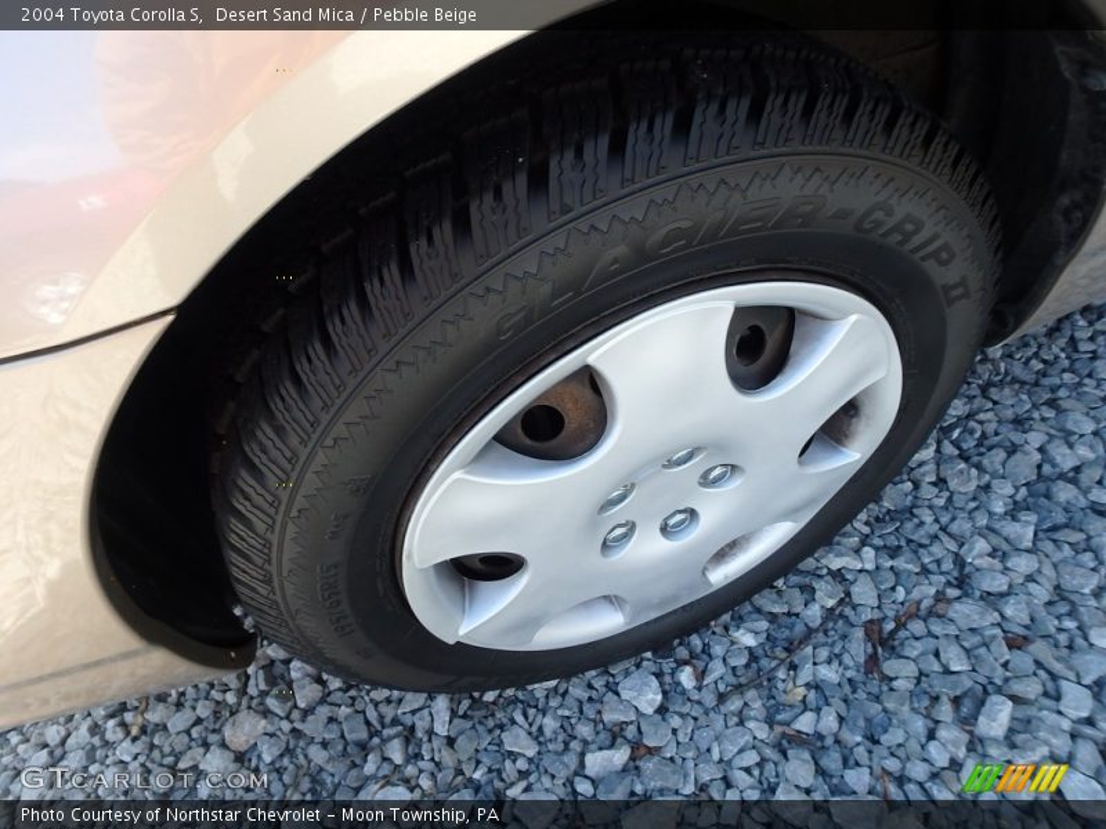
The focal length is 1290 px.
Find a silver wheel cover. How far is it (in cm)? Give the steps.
Position in the image: (654, 473)
Endpoints: (414, 610), (891, 336)
Size in the image = sqrt((891 - 414)**2 + (610 - 336)**2) = 550 px
True size ~ 42.1 cm
Depth = focal length * true size / size in the image = 1290 * 42.1 / 550 = 98.7 cm
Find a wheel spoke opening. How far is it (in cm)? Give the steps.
Position in the image: (559, 420)
Endpoints: (508, 448), (602, 395)
Size in the image = sqrt((602 - 508)**2 + (448 - 395)**2) = 108 px
True size ~ 7.9 cm
Depth = focal length * true size / size in the image = 1290 * 7.9 / 108 = 94.4 cm
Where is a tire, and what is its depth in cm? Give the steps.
Position in the image: (568, 278)
Endpoints: (226, 538), (917, 107)
Size in the image = sqrt((917 - 226)**2 + (538 - 107)**2) = 814 px
True size ~ 55.7 cm
Depth = focal length * true size / size in the image = 1290 * 55.7 / 814 = 88.3 cm
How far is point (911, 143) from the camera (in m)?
0.92
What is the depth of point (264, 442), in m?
0.90
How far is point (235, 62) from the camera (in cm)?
72.8
